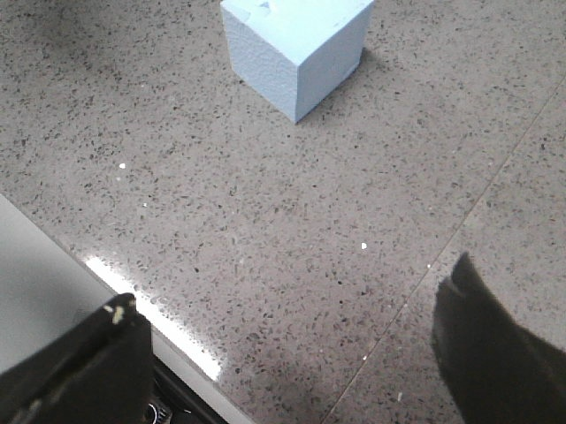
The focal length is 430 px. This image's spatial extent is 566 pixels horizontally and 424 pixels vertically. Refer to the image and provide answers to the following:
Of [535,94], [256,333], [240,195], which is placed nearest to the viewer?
[256,333]

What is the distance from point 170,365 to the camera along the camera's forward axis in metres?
0.230

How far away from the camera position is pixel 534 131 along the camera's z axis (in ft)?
0.912

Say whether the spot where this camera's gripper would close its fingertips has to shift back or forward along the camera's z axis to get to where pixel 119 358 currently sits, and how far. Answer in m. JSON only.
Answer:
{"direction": "back", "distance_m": 0.018}

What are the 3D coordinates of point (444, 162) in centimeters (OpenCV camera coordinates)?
(10.1, -2.4, 27.0)

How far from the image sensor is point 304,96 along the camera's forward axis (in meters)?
0.256

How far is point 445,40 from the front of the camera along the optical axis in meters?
0.302

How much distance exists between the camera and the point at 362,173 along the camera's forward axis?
267 millimetres

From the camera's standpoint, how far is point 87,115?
281mm

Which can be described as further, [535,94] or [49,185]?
[535,94]

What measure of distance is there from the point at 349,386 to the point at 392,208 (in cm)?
10.2

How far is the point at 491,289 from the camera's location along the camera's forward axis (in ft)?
0.798

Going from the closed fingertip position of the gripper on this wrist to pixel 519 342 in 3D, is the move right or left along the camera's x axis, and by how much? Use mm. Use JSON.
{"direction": "right", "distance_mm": 42}

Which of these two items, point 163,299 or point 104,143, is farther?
point 104,143

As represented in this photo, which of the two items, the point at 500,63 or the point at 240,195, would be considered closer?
the point at 240,195

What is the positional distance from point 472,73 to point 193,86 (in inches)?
7.33

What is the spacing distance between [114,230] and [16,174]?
0.239ft

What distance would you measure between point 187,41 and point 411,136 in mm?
164

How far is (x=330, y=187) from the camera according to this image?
10.39 inches

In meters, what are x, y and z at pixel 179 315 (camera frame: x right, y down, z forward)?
(-0.055, 0.062, 0.238)

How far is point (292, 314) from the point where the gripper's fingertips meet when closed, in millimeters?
125

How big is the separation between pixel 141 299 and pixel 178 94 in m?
0.132

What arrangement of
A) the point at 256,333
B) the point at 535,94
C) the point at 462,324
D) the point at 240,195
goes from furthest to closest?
the point at 535,94 → the point at 240,195 → the point at 256,333 → the point at 462,324

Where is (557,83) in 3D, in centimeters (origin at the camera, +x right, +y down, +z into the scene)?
(18.4, -7.8, 29.1)

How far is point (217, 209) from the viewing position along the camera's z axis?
0.259 m

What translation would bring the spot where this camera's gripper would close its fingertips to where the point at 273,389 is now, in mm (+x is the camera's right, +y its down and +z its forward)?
(-6, 65, 109)

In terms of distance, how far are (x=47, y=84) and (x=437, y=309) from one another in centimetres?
28.2
